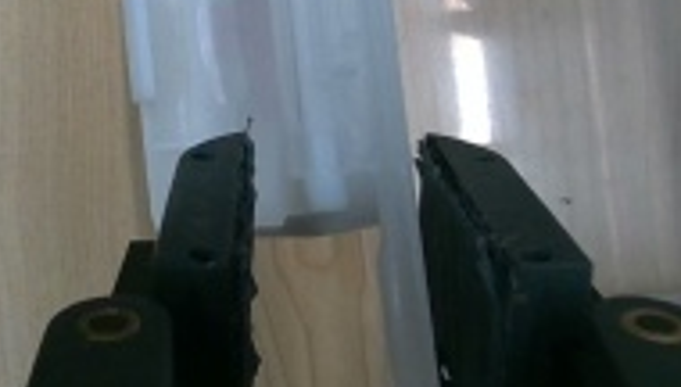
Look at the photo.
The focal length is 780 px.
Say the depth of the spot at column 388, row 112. 9.4 cm
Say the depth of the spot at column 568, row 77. 18.4 cm
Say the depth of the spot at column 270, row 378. 18.2 cm
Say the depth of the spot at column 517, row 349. 7.9 cm
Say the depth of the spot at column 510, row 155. 18.3 cm
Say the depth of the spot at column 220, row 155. 10.6 cm
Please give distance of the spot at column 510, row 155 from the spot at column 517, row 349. 10.9 cm
